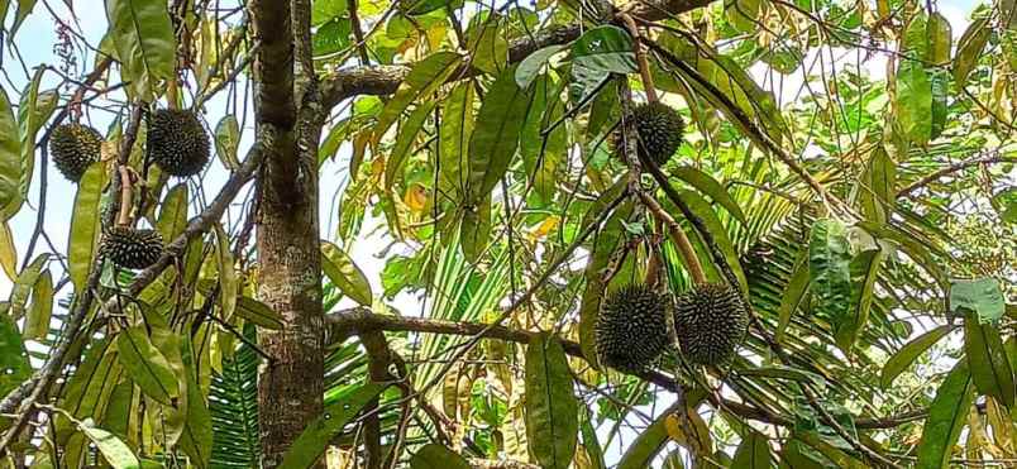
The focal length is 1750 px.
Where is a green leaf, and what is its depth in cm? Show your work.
Pixel: (29, 128)
Edges: (12, 215), (42, 67)
Size in the image = √((42 − 12)² + (215 − 67)²) = 151 px
Actual size ≈ 20.4 cm
Depth = focal length × actual size ÷ size in the image = 1750 × 20.4 ÷ 151 = 236.4 cm
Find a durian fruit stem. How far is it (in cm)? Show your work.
Pixel: (677, 239)
Edges: (644, 191), (706, 282)
Size in the image = √((706 − 644)² + (282 − 191)²) = 110 px
Actual size ≈ 14.7 cm
Depth = focal length × actual size ÷ size in the image = 1750 × 14.7 ÷ 110 = 233.9 cm
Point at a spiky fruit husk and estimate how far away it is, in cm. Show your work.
Pixel: (633, 328)
Edges: (617, 369), (648, 287)
Size in the image = √((648 − 617)² + (369 − 287)²) = 88 px
Actual size ≈ 11.9 cm
Depth = focal length × actual size ÷ size in the image = 1750 × 11.9 ÷ 88 = 236.6 cm
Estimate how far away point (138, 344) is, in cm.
228.9
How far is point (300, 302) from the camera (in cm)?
286.8
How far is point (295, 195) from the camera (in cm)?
283.0
